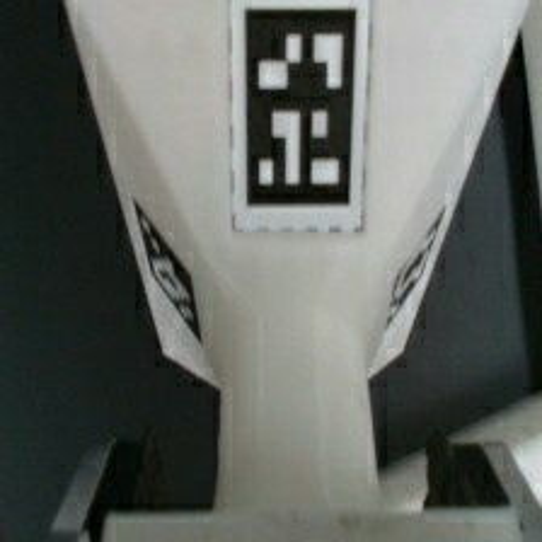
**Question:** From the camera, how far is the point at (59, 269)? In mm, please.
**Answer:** 202

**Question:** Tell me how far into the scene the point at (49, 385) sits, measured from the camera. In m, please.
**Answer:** 0.203

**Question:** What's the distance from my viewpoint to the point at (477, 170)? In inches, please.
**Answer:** 8.9

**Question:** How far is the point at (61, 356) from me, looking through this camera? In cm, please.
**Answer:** 20.3

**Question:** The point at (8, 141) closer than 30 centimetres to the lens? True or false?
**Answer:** true

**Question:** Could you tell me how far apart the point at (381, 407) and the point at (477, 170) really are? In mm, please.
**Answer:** 97

